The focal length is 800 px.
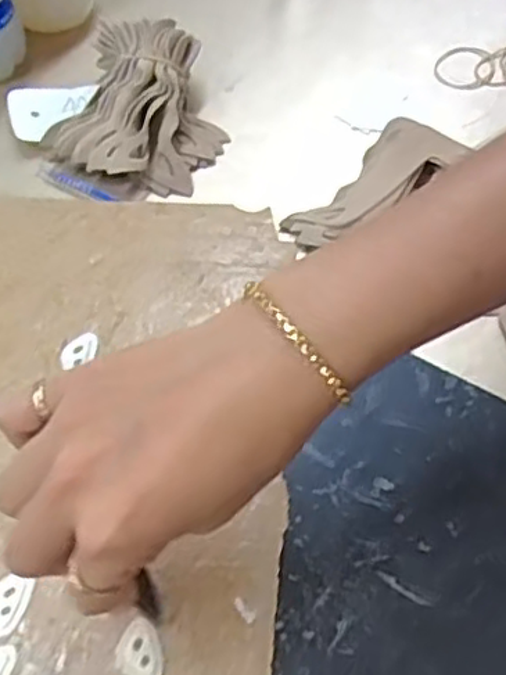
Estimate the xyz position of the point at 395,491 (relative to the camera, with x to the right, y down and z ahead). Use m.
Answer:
(0.068, 0.072, 0.383)

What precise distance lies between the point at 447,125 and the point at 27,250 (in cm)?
28.3

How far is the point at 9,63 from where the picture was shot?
1.904ft

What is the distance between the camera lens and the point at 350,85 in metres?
0.550

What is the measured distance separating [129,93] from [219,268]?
0.144m

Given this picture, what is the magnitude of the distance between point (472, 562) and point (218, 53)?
389 mm

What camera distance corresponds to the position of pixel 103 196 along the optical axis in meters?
0.512

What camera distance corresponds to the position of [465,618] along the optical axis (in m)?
0.352

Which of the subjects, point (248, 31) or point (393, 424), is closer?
point (393, 424)

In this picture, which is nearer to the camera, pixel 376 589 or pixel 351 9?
pixel 376 589

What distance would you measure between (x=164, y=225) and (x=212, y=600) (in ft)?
0.680

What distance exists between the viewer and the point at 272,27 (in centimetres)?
58.9

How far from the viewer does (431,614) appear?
35.5 centimetres

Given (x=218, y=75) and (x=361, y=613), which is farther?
(x=218, y=75)

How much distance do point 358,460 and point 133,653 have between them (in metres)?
0.125

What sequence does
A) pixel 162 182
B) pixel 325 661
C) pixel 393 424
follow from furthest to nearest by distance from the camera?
pixel 162 182 → pixel 393 424 → pixel 325 661

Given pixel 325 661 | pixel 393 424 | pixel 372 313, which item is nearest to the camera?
pixel 372 313

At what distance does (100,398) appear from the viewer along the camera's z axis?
0.953 feet

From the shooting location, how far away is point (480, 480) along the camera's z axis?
1.253 feet

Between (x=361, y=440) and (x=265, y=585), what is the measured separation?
0.079 m

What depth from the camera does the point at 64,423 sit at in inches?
11.64

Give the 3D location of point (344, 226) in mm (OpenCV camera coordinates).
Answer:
(55, -67, 470)

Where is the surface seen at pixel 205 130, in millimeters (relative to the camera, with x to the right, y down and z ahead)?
(-31, -139, 530)
